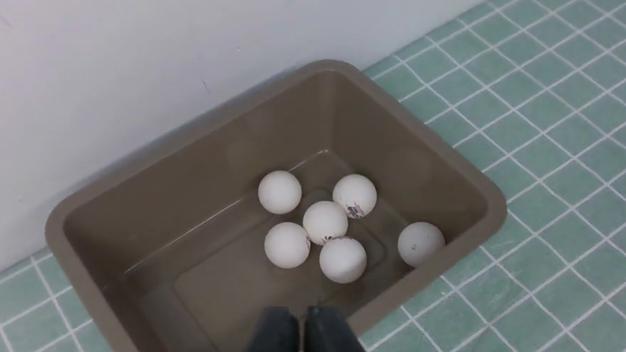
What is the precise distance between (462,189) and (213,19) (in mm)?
234

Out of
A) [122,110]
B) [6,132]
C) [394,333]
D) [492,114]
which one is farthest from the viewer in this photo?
[492,114]

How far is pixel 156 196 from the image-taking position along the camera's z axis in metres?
0.505

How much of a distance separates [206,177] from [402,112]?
0.175 meters

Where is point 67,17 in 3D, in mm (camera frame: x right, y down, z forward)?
(-150, -97, 388)

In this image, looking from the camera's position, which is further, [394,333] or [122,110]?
[394,333]

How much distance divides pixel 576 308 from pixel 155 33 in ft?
1.321

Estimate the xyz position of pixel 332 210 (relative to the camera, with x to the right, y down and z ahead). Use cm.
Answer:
(1.6, 2.9, 54.5)

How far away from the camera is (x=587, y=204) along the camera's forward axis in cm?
60.7

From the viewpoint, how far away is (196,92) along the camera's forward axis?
0.521 m

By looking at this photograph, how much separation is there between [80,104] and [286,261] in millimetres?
203

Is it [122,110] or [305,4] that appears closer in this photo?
[122,110]

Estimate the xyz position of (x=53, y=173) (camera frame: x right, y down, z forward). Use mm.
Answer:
(-196, -2, 477)

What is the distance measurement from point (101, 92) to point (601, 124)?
0.495m

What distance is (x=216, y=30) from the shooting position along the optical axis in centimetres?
48.4

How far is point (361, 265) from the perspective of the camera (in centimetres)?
53.3

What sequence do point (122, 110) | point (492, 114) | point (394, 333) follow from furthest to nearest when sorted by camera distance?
point (492, 114) → point (394, 333) → point (122, 110)

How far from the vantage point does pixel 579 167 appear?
2.079 ft

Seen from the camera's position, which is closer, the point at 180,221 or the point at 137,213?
the point at 137,213

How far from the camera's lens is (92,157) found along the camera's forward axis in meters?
0.493

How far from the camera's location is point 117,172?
0.478m

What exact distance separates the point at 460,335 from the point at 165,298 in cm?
24.5

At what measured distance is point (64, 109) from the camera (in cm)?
44.0
